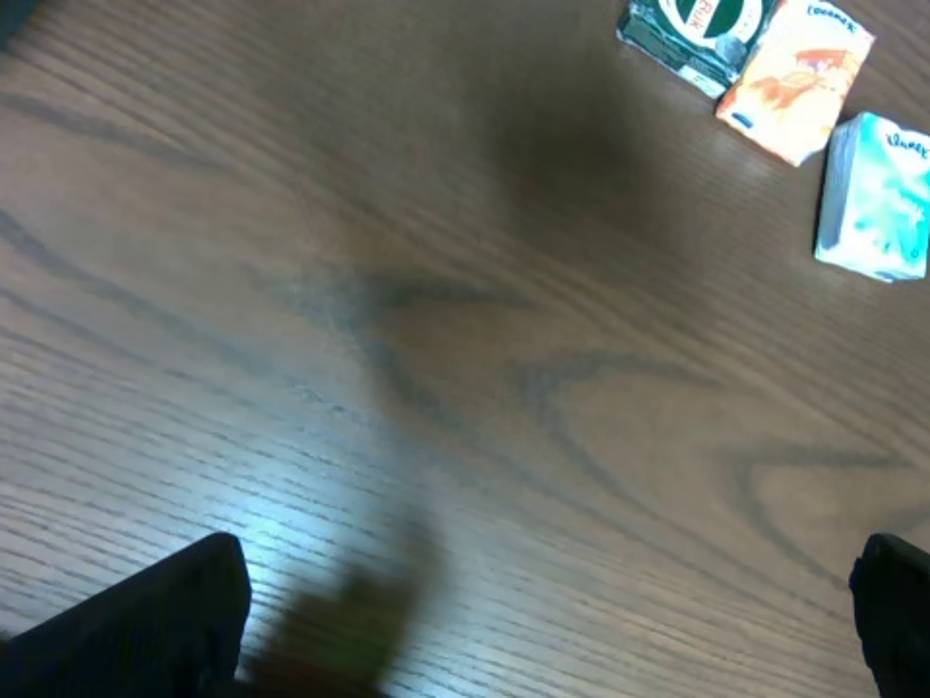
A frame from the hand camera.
the snack bag at (779, 107) left or right of hand - right
the white-and-blue packet at (874, 231) left or right of hand - right
the snack packet at (692, 31) left or right of hand - right
camera depth of the white-and-blue packet at (874, 231) - 30.7 centimeters
